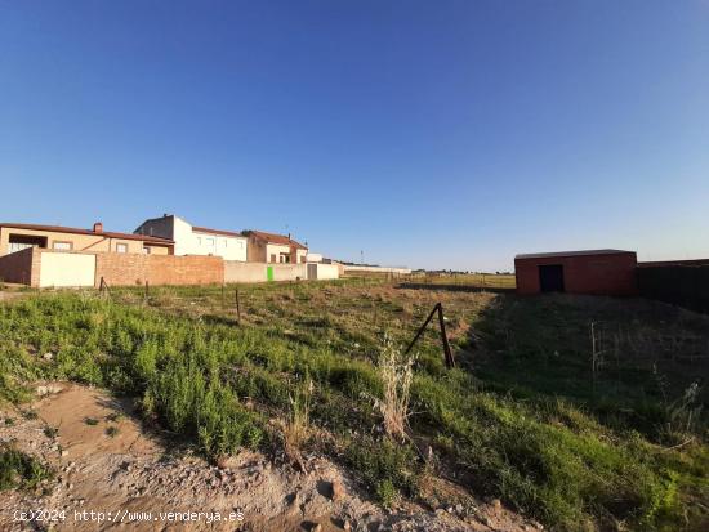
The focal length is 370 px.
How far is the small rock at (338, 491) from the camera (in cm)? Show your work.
Endpoints: (337, 480), (337, 501)
Physical size ≈ 16.6 cm
Apparent size = 501 − 480 = 21 px
Depth = focal length × physical size ÷ apparent size = 370 × 16.6 ÷ 21 = 292.5 cm
